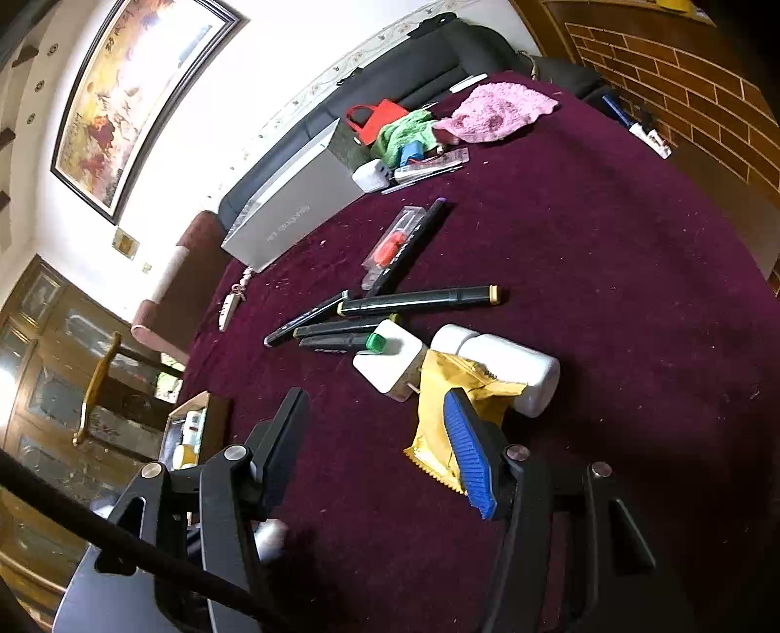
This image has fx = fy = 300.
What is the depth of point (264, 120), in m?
1.35
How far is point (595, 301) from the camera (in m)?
0.15
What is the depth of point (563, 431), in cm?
13.6
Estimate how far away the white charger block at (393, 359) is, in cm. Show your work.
Real span: about 4.7 cm
Edge pixels: (374, 387), (412, 334)
Apparent span = sqrt((412 - 374)^2 + (387 - 334)^2) = 65 px
Depth = focal length * real span / apparent span = 300 * 4.7 / 65 = 21.7 cm
